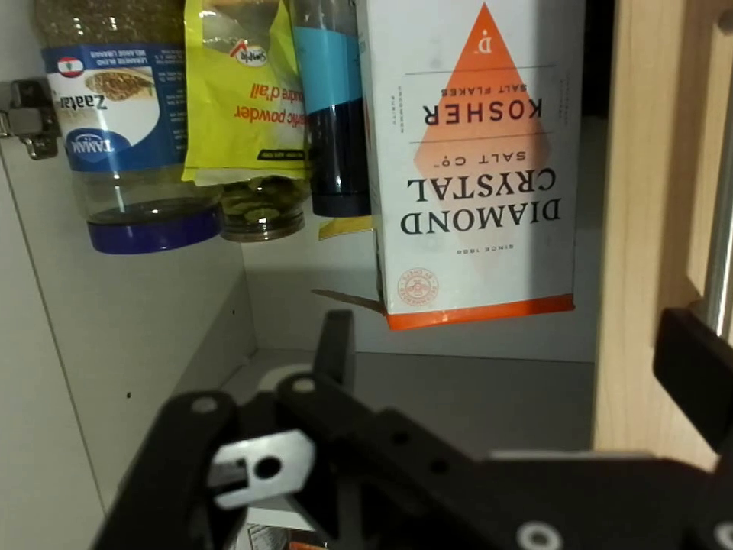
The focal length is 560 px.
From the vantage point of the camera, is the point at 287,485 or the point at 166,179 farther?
the point at 166,179

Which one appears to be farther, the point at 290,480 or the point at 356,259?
the point at 356,259

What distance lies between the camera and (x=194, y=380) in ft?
2.017

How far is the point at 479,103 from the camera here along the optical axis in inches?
12.79

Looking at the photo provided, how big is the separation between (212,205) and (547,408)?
355 millimetres

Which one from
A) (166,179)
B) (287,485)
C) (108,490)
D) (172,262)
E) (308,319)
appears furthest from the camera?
(308,319)

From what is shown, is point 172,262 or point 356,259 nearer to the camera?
point 172,262

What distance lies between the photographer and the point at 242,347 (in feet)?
2.345

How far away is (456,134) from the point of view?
0.330 m

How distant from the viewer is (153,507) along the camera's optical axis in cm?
8.4

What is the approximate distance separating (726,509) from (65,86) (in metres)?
0.403

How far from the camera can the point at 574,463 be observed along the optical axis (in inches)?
3.67

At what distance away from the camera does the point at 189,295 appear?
60.3 cm

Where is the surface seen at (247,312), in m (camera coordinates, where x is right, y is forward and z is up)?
(-0.150, 0.724, -0.047)

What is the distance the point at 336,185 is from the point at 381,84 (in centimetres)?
12.1

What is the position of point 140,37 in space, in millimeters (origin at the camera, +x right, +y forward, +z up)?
(-140, 360, 148)

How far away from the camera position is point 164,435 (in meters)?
0.100

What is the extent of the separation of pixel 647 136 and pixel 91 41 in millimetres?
320

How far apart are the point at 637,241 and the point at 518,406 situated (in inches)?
12.63

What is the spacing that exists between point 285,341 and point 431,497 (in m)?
0.652

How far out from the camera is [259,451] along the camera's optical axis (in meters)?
0.113

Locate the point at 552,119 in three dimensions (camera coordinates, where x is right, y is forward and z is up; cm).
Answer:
(11.1, 32.7, 9.3)

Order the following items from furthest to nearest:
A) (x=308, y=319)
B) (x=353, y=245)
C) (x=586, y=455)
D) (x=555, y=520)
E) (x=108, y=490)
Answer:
1. (x=308, y=319)
2. (x=353, y=245)
3. (x=108, y=490)
4. (x=586, y=455)
5. (x=555, y=520)
